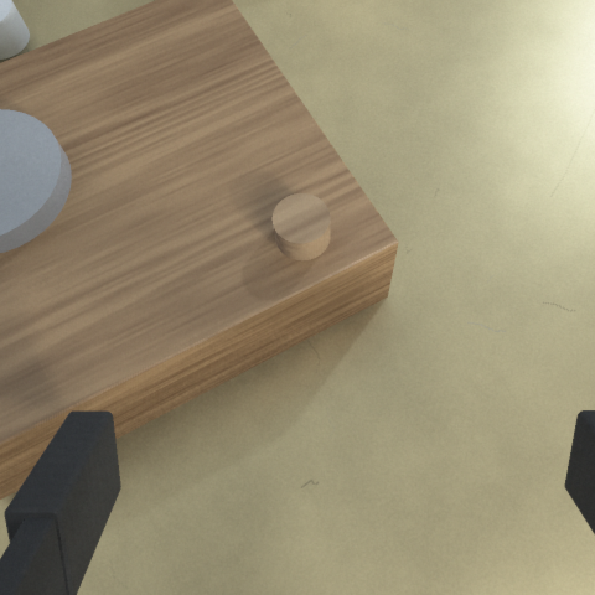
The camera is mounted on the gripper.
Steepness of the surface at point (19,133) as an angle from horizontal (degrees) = 0
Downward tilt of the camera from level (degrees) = 66
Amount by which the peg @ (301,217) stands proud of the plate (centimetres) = 0.9
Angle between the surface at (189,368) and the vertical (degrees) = 0
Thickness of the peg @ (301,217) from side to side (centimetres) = 1.5
